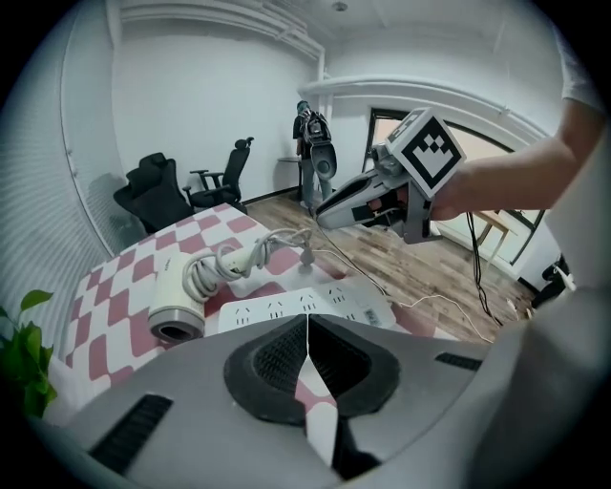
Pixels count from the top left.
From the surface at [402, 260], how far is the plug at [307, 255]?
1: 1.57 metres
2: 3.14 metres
1

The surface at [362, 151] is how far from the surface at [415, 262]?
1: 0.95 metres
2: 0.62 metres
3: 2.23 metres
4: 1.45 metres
3

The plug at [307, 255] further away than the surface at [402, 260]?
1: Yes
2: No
2

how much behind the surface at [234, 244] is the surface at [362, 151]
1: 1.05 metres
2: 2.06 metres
2

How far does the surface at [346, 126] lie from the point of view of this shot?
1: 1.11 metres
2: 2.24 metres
2

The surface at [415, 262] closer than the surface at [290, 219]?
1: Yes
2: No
1

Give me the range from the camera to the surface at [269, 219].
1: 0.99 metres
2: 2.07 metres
2

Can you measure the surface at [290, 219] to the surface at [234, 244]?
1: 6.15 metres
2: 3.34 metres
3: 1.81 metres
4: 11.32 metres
3

